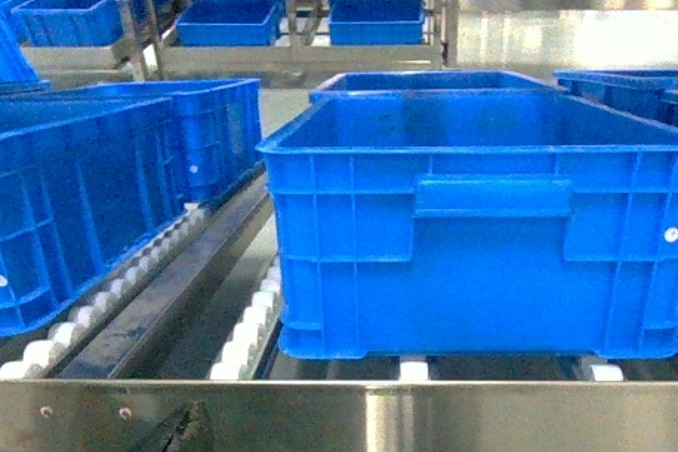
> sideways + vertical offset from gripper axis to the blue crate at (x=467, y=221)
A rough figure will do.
47 mm to the right; 81 mm down.
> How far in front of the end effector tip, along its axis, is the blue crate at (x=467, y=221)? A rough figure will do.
313 mm.
